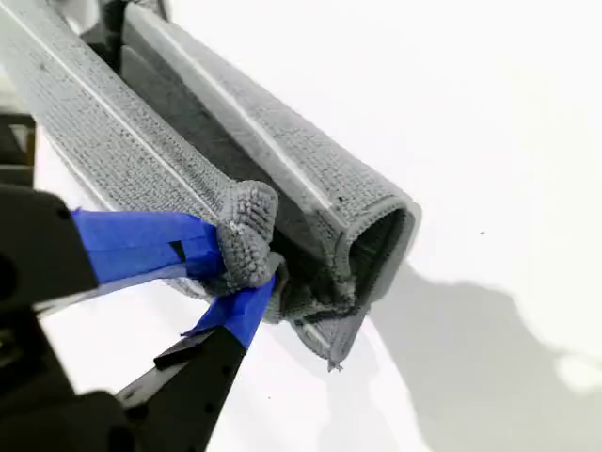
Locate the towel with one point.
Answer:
(283, 160)

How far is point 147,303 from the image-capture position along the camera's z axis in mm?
342

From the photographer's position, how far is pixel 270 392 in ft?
0.787

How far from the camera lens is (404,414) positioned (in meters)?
0.180

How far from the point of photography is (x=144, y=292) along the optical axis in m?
0.346

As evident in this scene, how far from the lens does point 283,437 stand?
0.782 feet

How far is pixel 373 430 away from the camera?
19.2 centimetres

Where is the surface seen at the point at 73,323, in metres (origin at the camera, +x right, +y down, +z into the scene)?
(-0.259, 0.110, 0.480)

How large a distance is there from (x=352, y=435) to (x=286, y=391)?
45mm

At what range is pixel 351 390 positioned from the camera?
0.656 ft

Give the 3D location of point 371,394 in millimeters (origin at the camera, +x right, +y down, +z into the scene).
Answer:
(30, 76, 192)

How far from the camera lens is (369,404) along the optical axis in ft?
0.635
